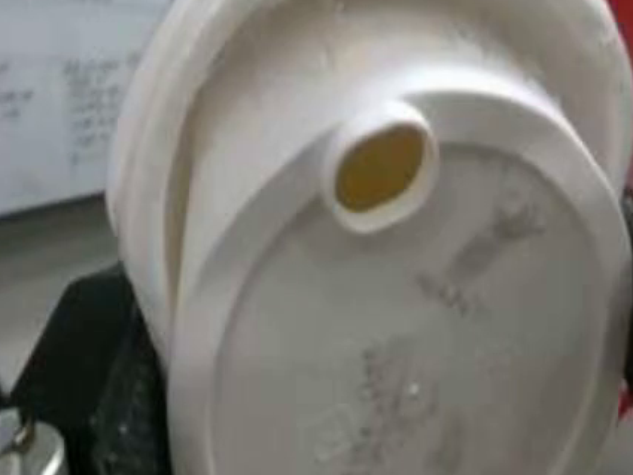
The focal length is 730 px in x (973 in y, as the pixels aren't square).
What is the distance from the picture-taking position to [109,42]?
2.538 metres

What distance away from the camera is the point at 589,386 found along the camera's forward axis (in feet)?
0.353

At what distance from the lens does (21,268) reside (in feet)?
8.437

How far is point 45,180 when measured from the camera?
7.932 ft

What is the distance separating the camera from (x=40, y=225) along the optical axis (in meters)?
2.607

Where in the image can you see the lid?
(393,297)

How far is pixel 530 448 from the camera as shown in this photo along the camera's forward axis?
109 millimetres
